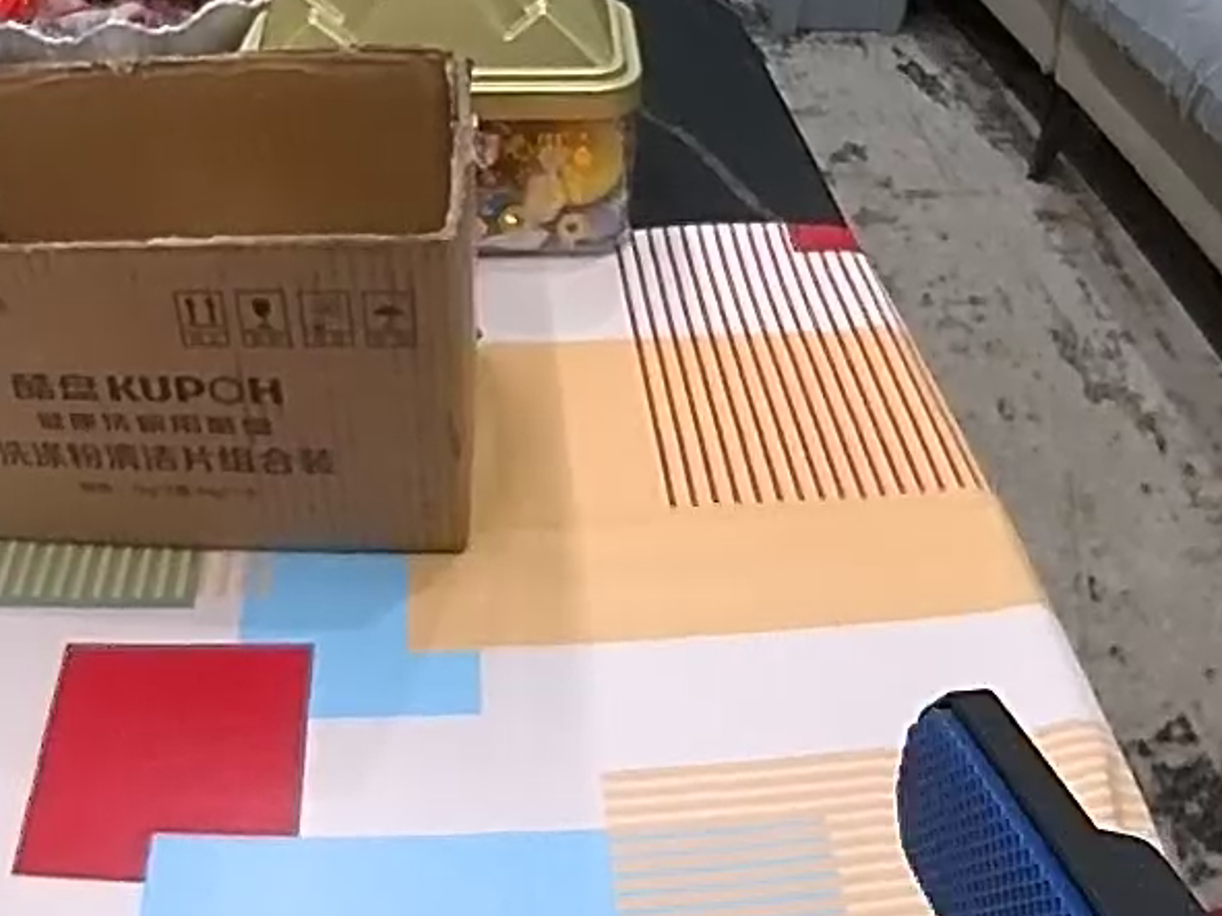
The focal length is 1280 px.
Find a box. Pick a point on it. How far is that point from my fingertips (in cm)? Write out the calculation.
Where the fingertips would meet: at (451, 688), depth ~ 12.9 cm
Box: at (129, 298), depth ~ 42.2 cm
Ahead = object depth - fingertip depth = 42.2 - 12.9 = 29.3 cm
Right of the fingertips ~ -10.6 cm
Down from the fingertips ~ -4.9 cm
Total distance = sqrt(ahead**2 + right**2 + down**2) = sqrt(29.3**2 + (-10.6)**2 + (-4.9)**2) = 31.5 cm
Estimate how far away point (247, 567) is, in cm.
49.5
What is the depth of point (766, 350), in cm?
59.7
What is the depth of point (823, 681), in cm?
43.4
